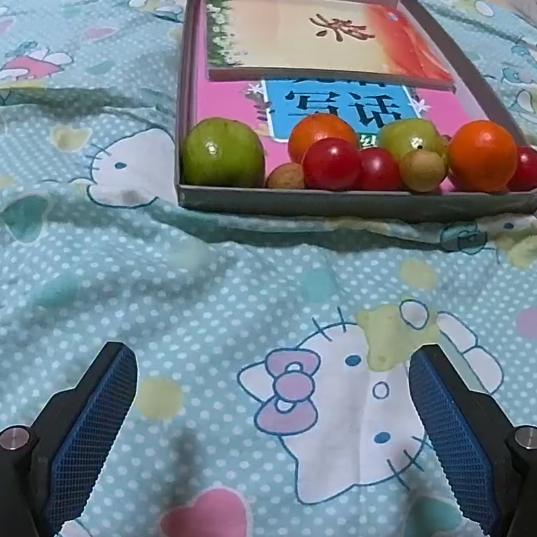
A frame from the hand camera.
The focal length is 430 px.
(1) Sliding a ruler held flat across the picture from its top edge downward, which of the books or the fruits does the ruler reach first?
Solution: the books
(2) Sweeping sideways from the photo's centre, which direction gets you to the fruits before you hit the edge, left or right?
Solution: right
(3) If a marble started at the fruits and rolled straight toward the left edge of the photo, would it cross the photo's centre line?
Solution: yes
